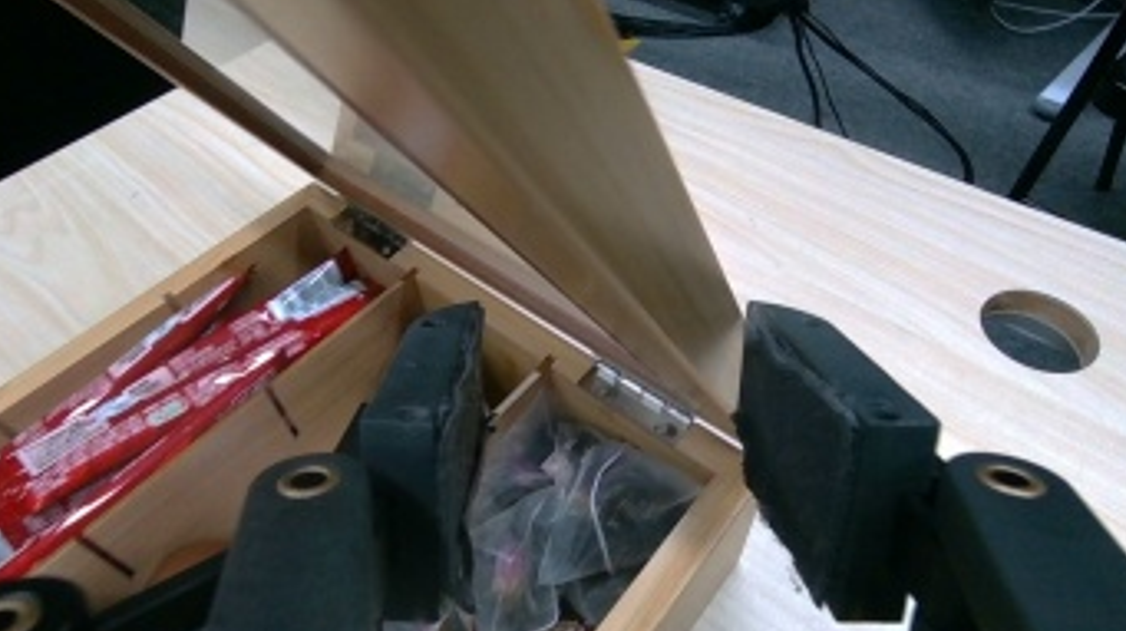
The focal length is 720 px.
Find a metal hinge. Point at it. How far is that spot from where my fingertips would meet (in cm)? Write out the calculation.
Where the fingertips would meet: at (606, 351), depth ≈ 11.2 cm
Metal hinge: at (635, 401), depth ≈ 23.6 cm
Ahead = object depth − fingertip depth = 23.6 − 11.2 = 12.4 cm
Right of the fingertips ≈ 1.9 cm
Down from the fingertips ≈ 2.4 cm
Total distance = √(ahead² + right² + down²) = √(12.4² + 1.9² + 2.4²) = 12.8 cm
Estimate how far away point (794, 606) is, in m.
0.261
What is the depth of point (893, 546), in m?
0.073
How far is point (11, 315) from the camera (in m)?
0.383
